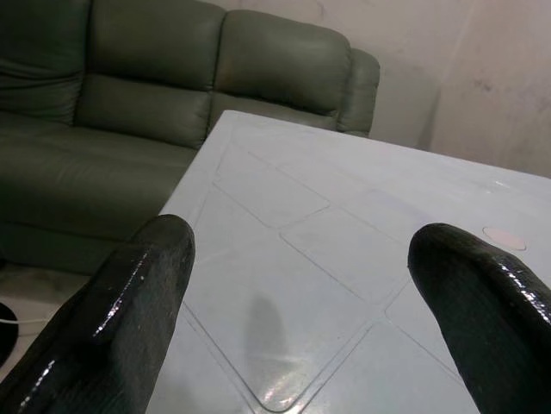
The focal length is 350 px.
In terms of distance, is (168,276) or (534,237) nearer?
(168,276)

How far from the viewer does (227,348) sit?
0.185 m

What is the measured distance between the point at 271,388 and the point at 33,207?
2.984 feet

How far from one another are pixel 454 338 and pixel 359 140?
0.665 m

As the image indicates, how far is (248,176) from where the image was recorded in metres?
0.407

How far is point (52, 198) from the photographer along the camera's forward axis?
2.765 feet

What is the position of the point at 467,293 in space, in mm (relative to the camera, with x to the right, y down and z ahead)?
(41, 19, 75)

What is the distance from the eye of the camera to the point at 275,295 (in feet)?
0.756

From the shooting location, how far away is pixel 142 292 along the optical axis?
0.216 feet

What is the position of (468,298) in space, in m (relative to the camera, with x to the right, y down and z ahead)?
(0.041, 0.020, 0.074)

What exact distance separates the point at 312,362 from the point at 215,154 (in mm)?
317

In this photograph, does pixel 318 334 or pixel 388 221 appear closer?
pixel 318 334

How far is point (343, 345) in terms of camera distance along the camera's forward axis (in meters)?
0.205

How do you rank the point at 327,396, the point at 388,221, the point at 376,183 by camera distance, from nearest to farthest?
1. the point at 327,396
2. the point at 388,221
3. the point at 376,183

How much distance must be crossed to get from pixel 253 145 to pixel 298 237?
0.839 feet

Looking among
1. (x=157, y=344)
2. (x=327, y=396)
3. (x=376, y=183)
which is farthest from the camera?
(x=376, y=183)

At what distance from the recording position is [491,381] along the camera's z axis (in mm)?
69

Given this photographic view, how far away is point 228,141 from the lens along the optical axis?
1.687 feet

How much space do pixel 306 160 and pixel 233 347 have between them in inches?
14.28

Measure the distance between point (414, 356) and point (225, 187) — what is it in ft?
0.774

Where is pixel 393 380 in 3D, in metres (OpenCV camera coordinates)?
(0.064, 0.097, 0.190)

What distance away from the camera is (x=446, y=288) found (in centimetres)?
8.3

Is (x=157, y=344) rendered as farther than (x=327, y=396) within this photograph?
No
